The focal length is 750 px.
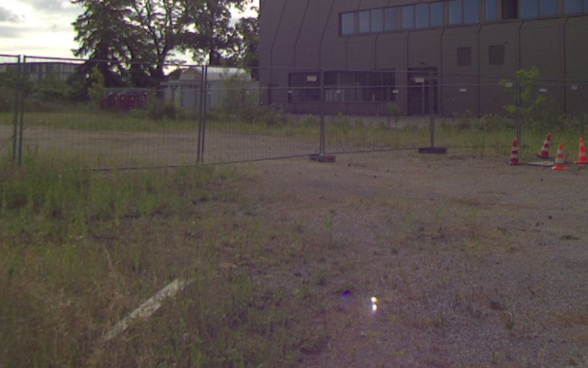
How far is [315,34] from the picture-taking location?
5455 centimetres

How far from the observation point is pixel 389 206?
9.93 metres

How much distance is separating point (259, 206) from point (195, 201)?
92 cm

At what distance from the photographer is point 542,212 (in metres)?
9.50

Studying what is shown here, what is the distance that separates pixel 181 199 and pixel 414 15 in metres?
40.5

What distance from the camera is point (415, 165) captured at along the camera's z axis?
1494 centimetres

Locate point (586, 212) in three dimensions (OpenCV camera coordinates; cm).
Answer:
(359, 32, 949)

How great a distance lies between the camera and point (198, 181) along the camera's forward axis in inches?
461

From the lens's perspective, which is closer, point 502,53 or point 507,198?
point 507,198

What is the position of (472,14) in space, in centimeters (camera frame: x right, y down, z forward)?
(1148, -1046, 4793)

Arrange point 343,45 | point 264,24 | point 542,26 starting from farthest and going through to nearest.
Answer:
point 264,24, point 343,45, point 542,26

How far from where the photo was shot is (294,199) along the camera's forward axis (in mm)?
10587

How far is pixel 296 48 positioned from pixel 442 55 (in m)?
13.4

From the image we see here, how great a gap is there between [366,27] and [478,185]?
4158 centimetres

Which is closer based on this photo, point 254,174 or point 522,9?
point 254,174

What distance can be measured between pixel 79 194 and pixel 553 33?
36.4 metres

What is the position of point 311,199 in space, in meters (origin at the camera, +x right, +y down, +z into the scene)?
(0.24, 0.20, 10.52)

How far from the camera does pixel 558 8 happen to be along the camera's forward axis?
40.7m

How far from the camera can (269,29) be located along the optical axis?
58.2 m

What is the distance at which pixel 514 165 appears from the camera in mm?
15043

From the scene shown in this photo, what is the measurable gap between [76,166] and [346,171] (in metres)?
4.79

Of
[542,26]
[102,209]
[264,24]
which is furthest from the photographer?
[264,24]
